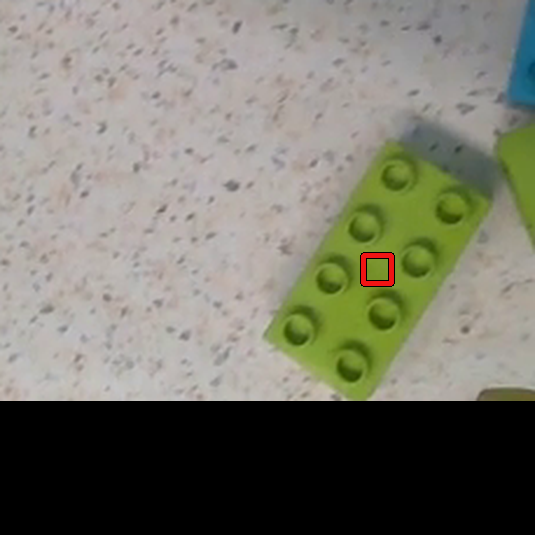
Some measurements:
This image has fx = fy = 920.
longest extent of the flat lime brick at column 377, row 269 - 0.064 meters
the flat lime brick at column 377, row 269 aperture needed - 0.031 meters
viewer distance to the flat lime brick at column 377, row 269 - 0.240 meters
